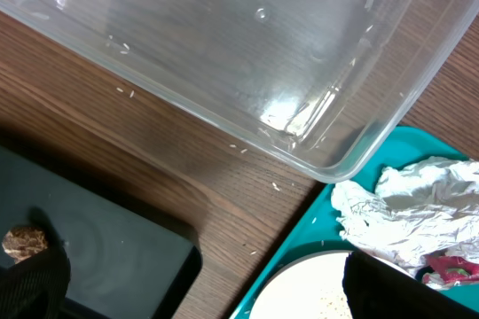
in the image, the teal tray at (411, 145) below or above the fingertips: above
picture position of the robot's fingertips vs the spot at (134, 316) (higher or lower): higher
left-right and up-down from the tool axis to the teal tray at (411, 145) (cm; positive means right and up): (18.9, -3.2)
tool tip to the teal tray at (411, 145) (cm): 25.8
